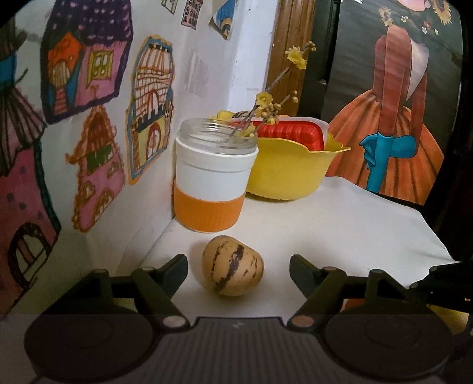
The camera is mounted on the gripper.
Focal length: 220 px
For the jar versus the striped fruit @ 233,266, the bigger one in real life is the jar.
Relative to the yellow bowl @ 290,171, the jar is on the left in the image.
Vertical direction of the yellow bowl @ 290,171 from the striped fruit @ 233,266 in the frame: up
